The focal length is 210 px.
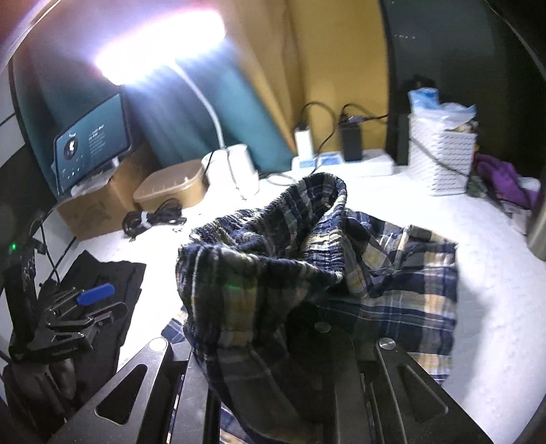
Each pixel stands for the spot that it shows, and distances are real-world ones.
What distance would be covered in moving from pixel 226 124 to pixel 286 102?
11.6cm

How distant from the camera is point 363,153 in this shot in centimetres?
35.9

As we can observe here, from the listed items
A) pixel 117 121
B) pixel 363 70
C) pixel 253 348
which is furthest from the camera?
pixel 117 121

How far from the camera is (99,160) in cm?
32.2

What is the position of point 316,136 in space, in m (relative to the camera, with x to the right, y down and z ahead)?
(0.087, -0.190, 0.364)

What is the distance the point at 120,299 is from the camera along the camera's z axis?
241 millimetres

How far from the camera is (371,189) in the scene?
31.9cm

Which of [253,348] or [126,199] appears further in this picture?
[126,199]

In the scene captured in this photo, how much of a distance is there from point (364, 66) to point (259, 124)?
212 mm

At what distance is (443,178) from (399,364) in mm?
334

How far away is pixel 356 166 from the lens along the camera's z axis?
0.339 metres

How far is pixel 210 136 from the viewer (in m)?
0.378

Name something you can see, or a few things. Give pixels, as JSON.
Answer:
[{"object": "steel tumbler", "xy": [537, 232]}]

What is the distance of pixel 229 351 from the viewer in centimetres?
5.7

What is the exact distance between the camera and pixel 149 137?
395 millimetres

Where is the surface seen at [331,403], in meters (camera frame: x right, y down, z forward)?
(0.017, 0.048, 0.044)

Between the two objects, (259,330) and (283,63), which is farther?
(283,63)

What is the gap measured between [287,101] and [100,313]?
0.418m
